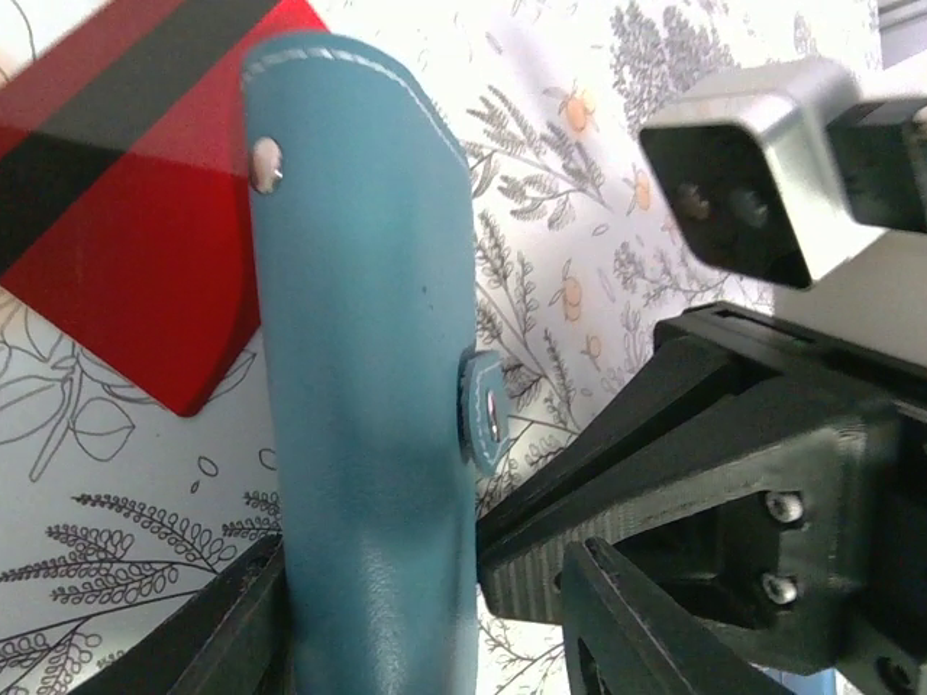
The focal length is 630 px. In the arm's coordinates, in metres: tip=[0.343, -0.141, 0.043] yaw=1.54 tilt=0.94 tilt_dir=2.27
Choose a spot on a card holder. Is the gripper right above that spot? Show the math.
Card holder: pixel (365, 335)
Spot straight below the gripper: (436, 572)
Offset right in the picture: about -0.020 m
Offset up in the picture: about 0.034 m
Picture right, in the arm's axes = (cos(yaw), sin(yaw)) = (cos(1.54), sin(1.54)) = (0.031, 1.000)
Picture up, in the arm's axes = (-sin(yaw), cos(yaw)) = (-1.000, 0.031)
Move = offset right * picture right + offset up * picture up = -0.020 * (0.031, 1.000) + 0.034 * (-1.000, 0.031) = (-0.035, -0.019) m
Target = tip + move = (0.343, -0.141) + (-0.035, -0.019) = (0.308, -0.160) m
Distance to move = sqrt((-0.035)^2 + (-0.019)^2) = 0.040 m
Lined up (within 0.02 m)? 0.040 >= 0.02, so no
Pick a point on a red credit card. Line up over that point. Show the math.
Red credit card: pixel (97, 188)
Spot straight below the gripper: (436, 572)
Offset right in the picture: about -0.041 m
Offset up in the picture: about 0.061 m
Picture right, in the arm's axes = (cos(yaw), sin(yaw)) = (cos(1.54), sin(1.54)) = (0.031, 1.000)
Picture up, in the arm's axes = (-sin(yaw), cos(yaw)) = (-1.000, 0.031)
Move = offset right * picture right + offset up * picture up = -0.041 * (0.031, 1.000) + 0.061 * (-1.000, 0.031) = (-0.062, -0.039) m
Target = tip + move = (0.343, -0.141) + (-0.062, -0.039) = (0.281, -0.180) m
Distance to move = sqrt((-0.062)^2 + (-0.039)^2) = 0.073 m
Lined up already (within 0.02 m)? 0.073 >= 0.02, so no
